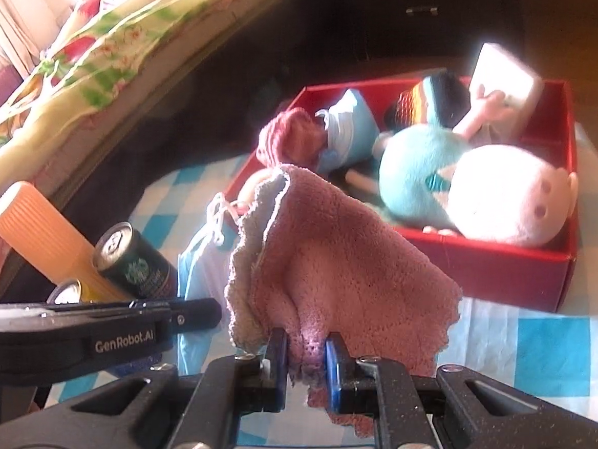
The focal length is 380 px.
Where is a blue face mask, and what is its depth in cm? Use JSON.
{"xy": [204, 263], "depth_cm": 22.6}
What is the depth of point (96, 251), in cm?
33.6
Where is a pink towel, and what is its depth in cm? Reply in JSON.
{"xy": [318, 266], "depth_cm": 13.6}
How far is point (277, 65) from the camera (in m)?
0.87
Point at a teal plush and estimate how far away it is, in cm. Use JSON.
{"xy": [420, 157], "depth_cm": 24.1}
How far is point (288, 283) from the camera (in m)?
0.14
